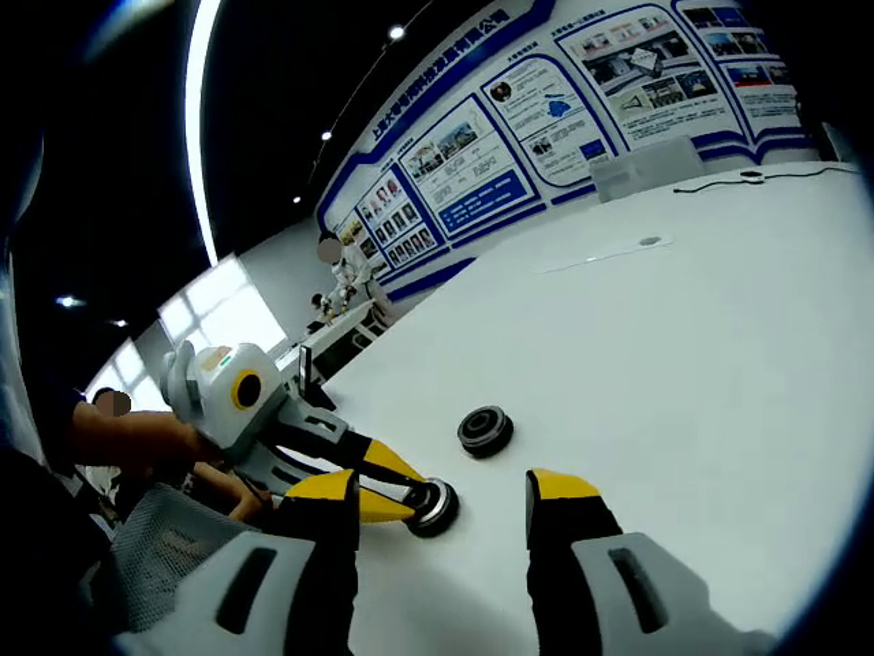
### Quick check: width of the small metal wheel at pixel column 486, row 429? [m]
The span of the small metal wheel at pixel column 486, row 429 from edge to edge is 0.041m.

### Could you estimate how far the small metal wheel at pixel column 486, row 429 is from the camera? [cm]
The small metal wheel at pixel column 486, row 429 lies at roughly 20.9cm from the camera.

